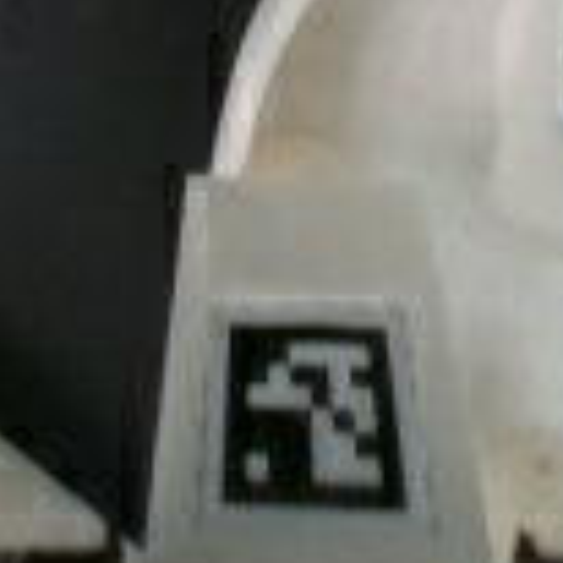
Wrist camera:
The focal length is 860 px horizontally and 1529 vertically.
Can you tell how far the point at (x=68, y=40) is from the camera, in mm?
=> 164
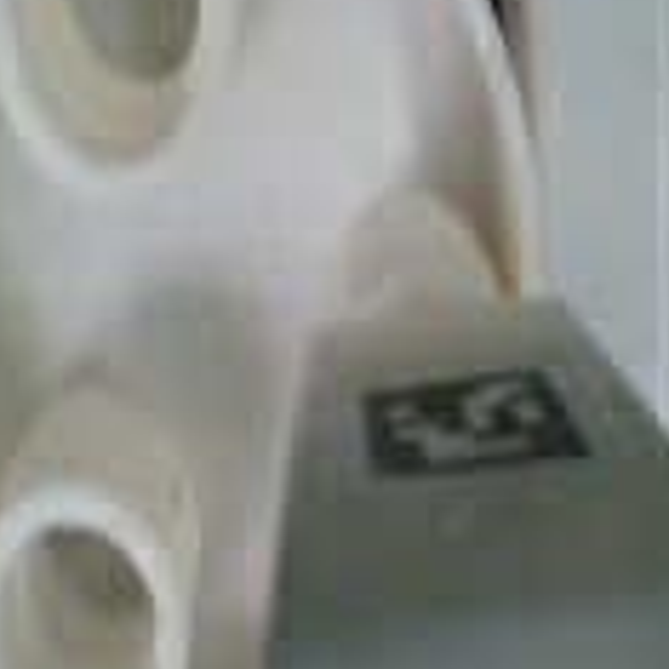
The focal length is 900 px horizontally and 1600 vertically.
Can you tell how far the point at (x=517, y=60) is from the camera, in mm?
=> 130
